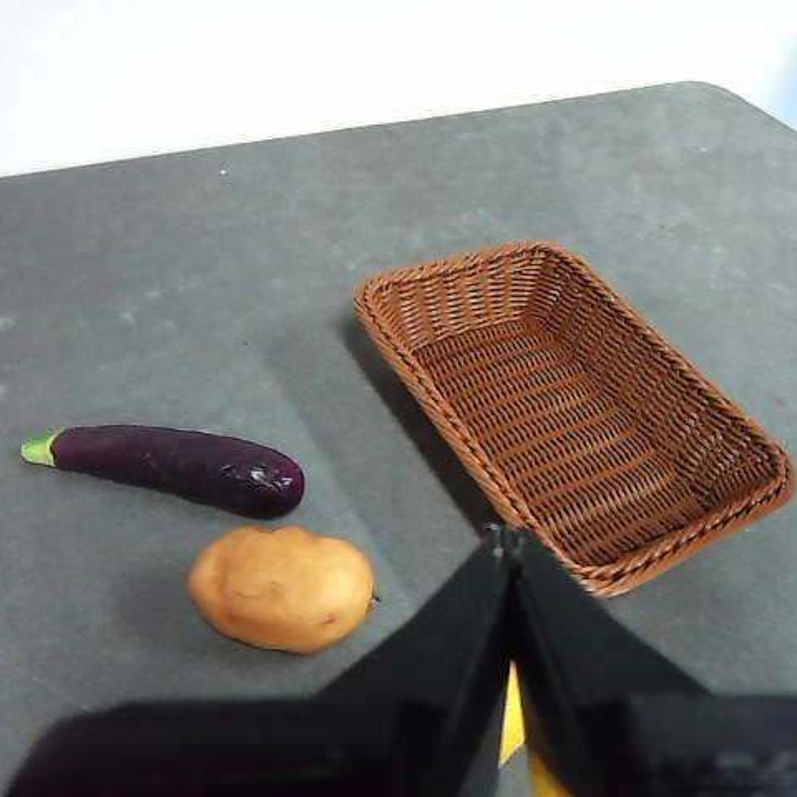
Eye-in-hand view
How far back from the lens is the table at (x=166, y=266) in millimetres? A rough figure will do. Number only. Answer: 629
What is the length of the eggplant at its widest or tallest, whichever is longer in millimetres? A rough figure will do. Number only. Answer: 152
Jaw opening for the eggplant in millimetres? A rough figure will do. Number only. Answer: 39
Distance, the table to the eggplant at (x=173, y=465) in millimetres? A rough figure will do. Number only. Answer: 250
